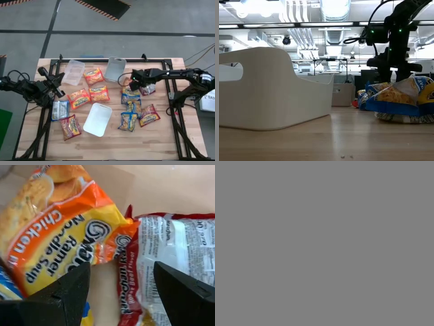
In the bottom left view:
<question>tool tip to the dark red packet at (181, 259), distance please
Options: 22.0 cm | 2.5 cm | 5.2 cm | 10.7 cm</question>
<answer>5.2 cm</answer>
<question>Identify whether the end effector should move up or down in the wrist image to point at the orange packet at (55, 238).
Options: up | down</question>
<answer>up</answer>
<question>lateral offset of the orange packet at (55, 238) from the gripper fingers?
Options: left 5.1 cm | right 5.1 cm</question>
<answer>left 5.1 cm</answer>
